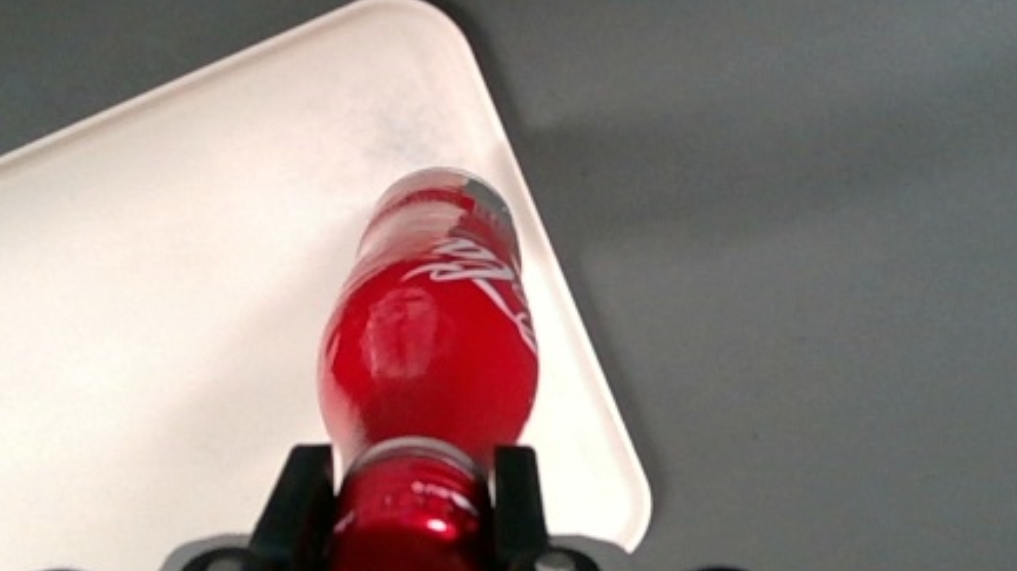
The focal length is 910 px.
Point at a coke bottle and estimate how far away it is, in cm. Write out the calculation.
Position in the image: (428, 344)
Edges: (322, 414), (527, 414)
Span in the image = 527 − 322 = 205 px
Actual span ≈ 4.3 cm
Distance from the camera = focal length × actual span ÷ span in the image = 910 × 4.3 ÷ 205 = 19.1 cm
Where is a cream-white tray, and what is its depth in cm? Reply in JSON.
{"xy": [41, 363], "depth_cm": 39.5}
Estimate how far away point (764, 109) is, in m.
0.364
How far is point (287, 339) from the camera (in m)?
0.388
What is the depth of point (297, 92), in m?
0.369
